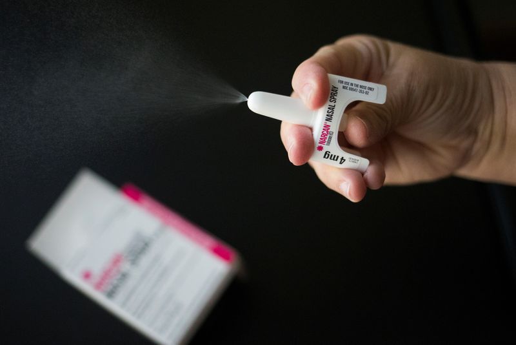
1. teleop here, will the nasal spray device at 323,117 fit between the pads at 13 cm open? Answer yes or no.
Yes.
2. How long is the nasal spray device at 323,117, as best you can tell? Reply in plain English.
The maximum extent of the nasal spray device at 323,117 is roughly 8.4 cm.
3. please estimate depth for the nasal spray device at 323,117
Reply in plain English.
The z-distance from the camera to the nasal spray device at 323,117 is 36.8 cm.
